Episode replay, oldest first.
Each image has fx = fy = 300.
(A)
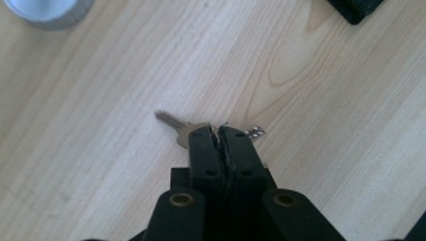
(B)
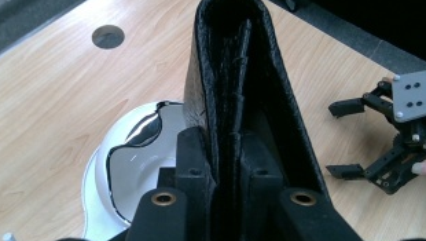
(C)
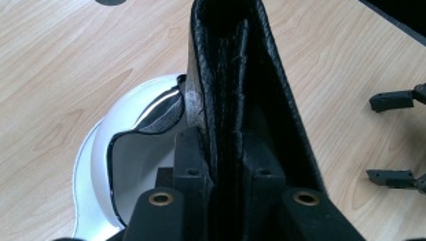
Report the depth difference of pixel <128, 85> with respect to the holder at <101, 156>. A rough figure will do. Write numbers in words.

Fourteen centimetres

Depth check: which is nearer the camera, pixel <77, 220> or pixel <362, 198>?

Pixel <77, 220>

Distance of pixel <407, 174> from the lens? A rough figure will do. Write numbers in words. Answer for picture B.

Thirty-three centimetres

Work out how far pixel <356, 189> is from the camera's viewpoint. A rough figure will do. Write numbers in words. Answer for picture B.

Thirty-nine centimetres

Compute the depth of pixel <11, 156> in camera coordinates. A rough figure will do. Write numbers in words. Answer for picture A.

Nineteen centimetres

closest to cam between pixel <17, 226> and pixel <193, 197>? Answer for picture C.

Pixel <193, 197>

